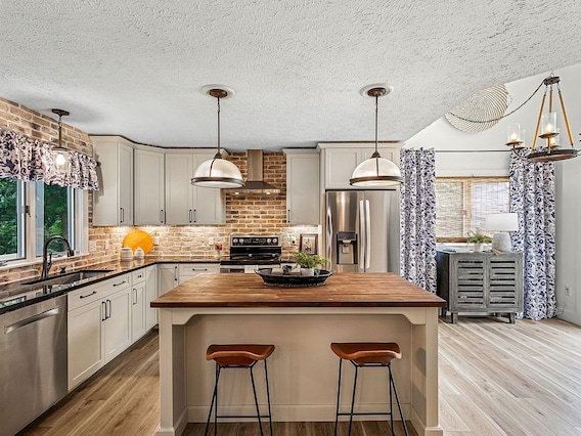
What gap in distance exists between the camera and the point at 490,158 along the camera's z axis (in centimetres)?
541

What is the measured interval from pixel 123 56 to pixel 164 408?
226cm

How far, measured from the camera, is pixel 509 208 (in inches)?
210

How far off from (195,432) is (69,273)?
217 cm

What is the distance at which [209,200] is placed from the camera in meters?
5.05

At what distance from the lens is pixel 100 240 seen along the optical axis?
175 inches

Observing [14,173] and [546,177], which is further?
[546,177]

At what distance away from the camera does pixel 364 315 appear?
2.52 meters

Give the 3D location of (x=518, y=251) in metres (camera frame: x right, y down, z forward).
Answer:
(3.41, 0.50, 5.28)

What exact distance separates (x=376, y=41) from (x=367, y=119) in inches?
63.7

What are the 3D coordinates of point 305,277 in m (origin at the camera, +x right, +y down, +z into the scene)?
(0.11, 0.45, 2.61)

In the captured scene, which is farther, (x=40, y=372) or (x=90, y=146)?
(x=90, y=146)

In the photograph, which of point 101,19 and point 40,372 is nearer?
point 101,19

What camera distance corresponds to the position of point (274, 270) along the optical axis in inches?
112

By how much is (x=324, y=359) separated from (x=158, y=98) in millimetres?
2540

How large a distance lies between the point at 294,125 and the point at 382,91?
1268 millimetres

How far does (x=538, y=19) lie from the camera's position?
6.05 feet

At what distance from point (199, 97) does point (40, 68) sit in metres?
1.13

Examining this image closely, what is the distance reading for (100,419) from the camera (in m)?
2.52

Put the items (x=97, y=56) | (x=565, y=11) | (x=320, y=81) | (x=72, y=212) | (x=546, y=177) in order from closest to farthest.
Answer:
(x=565, y=11)
(x=97, y=56)
(x=320, y=81)
(x=72, y=212)
(x=546, y=177)

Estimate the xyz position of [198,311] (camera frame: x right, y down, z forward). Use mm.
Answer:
(-575, 588, 2191)

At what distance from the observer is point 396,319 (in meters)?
2.53

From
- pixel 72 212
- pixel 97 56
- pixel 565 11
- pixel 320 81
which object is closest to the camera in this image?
pixel 565 11
